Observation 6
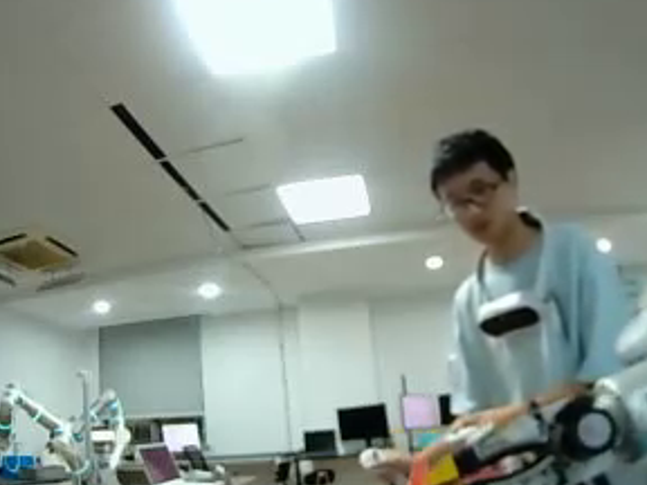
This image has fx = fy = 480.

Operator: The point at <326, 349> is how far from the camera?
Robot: 5.04 metres
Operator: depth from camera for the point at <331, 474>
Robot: 3.57 metres
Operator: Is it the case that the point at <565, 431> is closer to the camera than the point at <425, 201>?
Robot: yes
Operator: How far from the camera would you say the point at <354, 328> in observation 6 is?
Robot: 5.05 metres
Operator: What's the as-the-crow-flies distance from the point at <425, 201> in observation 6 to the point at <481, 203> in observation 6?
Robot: 2.76 metres
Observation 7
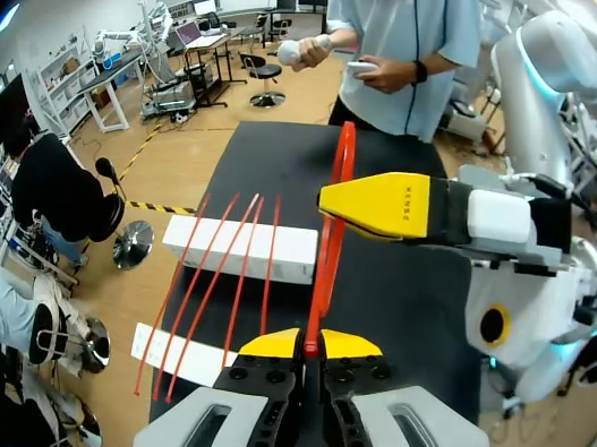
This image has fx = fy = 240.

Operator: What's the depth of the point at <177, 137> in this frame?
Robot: 2.01 metres
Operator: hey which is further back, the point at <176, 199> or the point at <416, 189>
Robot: the point at <176, 199>
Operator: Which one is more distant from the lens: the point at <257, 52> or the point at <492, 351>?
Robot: the point at <257, 52>
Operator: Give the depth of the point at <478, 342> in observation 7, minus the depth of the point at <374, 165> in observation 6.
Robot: -2.95 metres
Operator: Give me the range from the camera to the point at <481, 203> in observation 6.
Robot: 0.89 metres
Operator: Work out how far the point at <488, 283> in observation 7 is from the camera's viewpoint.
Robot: 0.12 metres
